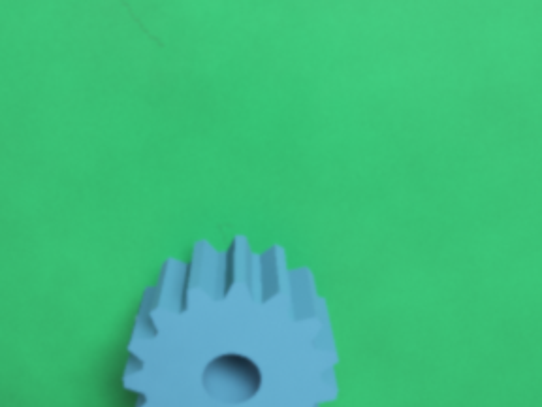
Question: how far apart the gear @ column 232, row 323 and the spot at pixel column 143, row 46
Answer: ~5.7 centimeters

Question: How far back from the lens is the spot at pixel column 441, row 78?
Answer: ~14.7 centimeters

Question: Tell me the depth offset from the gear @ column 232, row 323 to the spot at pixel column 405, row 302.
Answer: ~2.5 centimeters

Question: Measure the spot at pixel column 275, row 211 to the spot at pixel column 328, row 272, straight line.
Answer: ~1.9 centimeters

